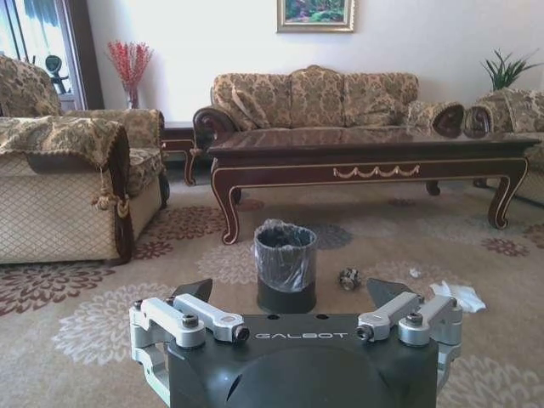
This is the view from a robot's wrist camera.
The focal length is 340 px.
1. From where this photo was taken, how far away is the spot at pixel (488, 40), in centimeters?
351.8 centimeters
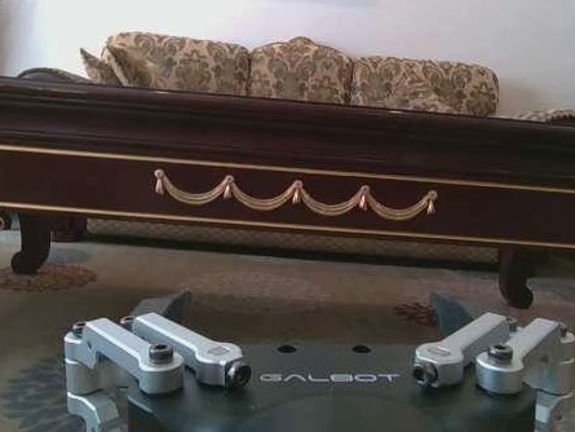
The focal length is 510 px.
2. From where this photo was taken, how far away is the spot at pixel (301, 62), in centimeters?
253.3 centimeters
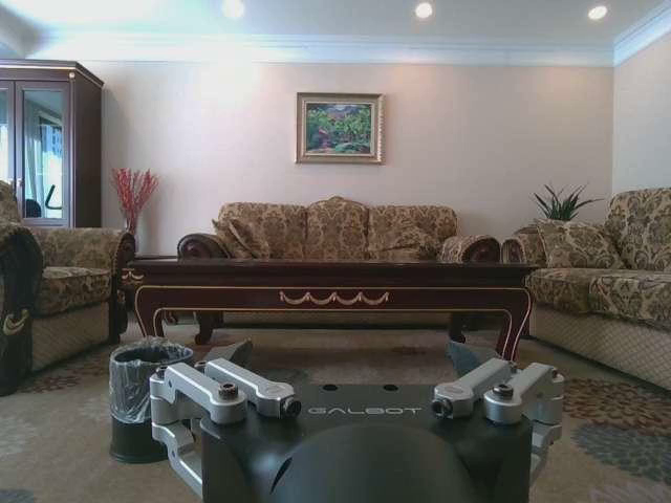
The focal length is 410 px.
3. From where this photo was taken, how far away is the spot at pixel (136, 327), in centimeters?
277.2 centimeters
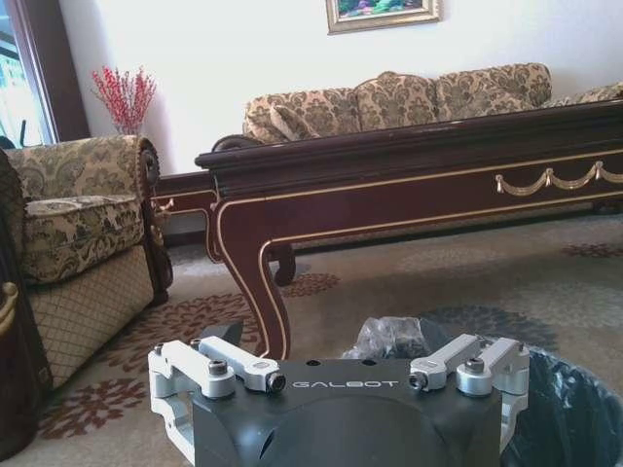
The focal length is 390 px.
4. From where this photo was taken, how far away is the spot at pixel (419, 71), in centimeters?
275.5 centimeters
